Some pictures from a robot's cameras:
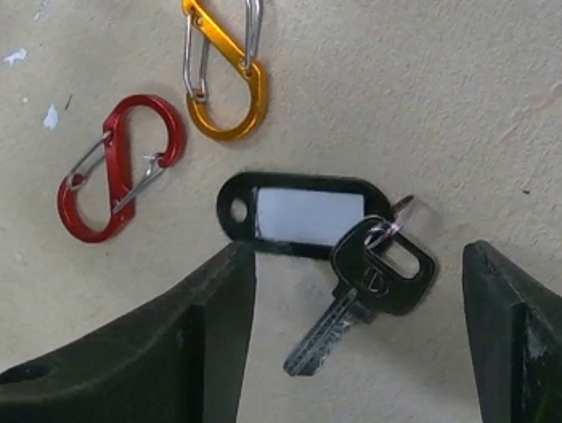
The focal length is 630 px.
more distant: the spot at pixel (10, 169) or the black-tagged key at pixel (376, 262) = the spot at pixel (10, 169)
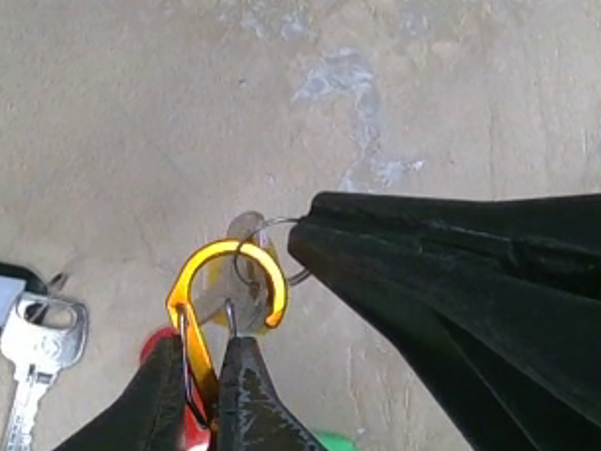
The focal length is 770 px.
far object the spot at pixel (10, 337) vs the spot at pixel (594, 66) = the spot at pixel (594, 66)
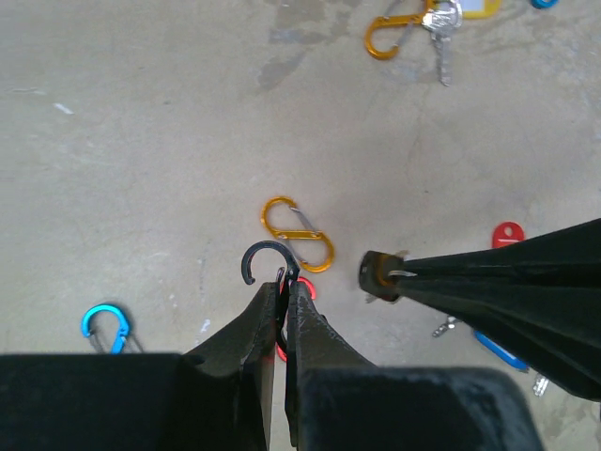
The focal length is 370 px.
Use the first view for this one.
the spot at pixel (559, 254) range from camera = 14.0 cm
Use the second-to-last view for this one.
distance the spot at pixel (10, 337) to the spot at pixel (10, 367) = 1.0 cm
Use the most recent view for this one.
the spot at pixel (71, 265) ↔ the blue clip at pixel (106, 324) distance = 3.7 cm
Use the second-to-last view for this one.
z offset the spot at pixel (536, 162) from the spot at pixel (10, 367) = 9.0 cm
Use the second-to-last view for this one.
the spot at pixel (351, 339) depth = 26.4 cm
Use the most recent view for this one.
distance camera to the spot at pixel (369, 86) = 21.9 cm
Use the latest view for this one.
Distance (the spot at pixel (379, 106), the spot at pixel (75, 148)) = 17.4 cm
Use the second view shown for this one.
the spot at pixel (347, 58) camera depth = 26.4 cm
